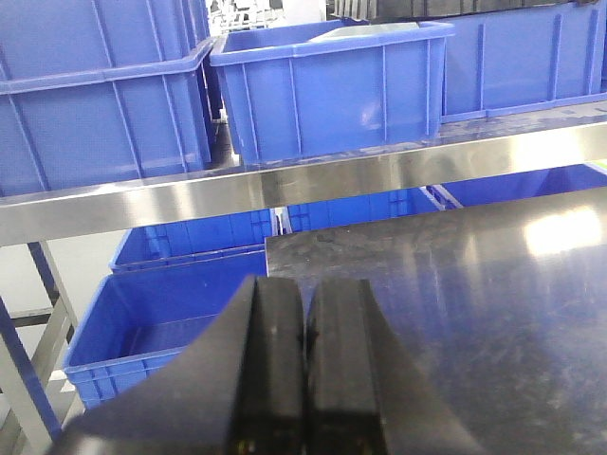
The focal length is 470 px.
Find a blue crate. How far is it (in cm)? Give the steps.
Pixel: (96, 127)
Endpoints: (100, 70), (115, 180)
Span in the image = √((115 - 100)² + (180 - 70)²) = 111 px
True span ≈ 15.5 cm
Distance = focal length · true span / span in the image = 470 · 15.5 / 111 = 65.6 cm
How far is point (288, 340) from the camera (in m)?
0.095
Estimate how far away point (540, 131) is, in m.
0.661
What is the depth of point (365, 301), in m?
0.104
